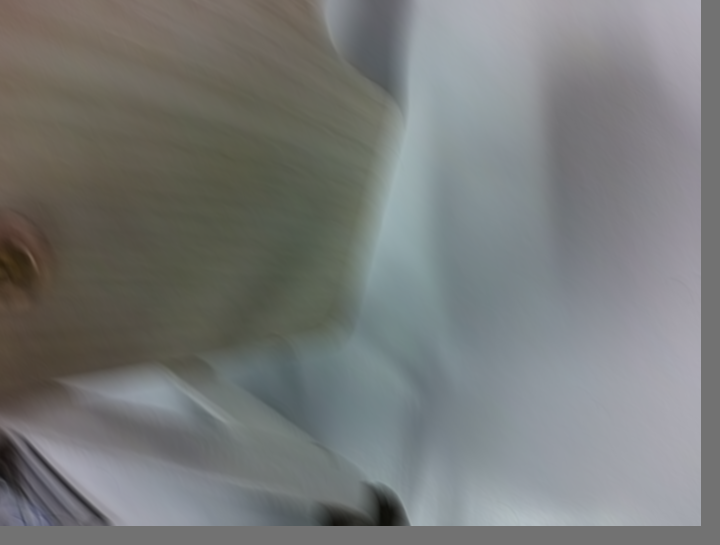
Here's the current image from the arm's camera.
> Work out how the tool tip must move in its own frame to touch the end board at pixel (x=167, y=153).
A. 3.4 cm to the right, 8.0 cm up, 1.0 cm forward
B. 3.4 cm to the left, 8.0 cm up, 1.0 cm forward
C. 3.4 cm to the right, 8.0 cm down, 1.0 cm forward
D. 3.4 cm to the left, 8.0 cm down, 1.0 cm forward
B
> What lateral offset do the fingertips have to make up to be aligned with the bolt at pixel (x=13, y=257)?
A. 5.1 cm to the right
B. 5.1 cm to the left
B
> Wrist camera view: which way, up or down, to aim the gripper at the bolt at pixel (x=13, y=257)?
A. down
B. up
B
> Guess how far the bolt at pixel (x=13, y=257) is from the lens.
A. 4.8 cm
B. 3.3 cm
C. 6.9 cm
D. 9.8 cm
A
